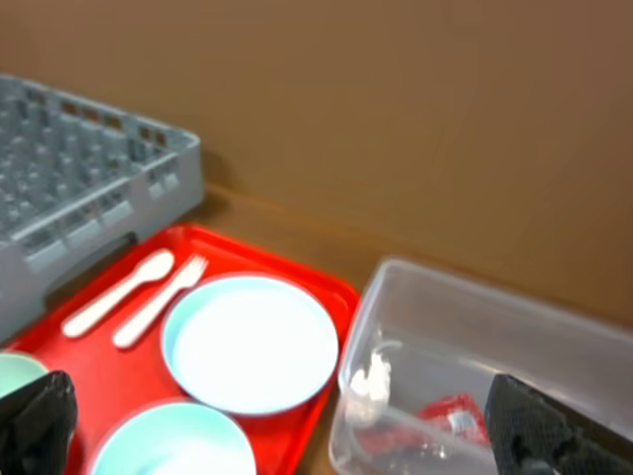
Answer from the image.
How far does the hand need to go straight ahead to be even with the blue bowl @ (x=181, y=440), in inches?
7.1 inches
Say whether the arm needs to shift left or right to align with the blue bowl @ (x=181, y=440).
Left
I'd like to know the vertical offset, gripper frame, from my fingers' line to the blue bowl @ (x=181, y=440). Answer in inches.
9.1 inches down
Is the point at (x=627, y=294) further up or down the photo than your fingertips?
Up
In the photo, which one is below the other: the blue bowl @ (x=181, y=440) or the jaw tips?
The blue bowl @ (x=181, y=440)
